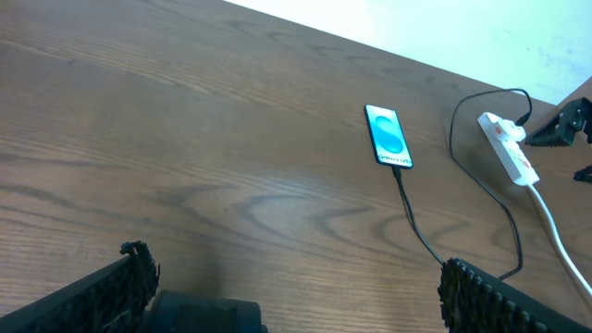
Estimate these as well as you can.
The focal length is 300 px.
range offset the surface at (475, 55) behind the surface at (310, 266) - 46.2 cm
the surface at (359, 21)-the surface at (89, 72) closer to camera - the surface at (89, 72)
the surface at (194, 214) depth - 38.6 cm
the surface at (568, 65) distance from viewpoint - 88.9 cm
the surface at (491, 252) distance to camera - 50.7 cm
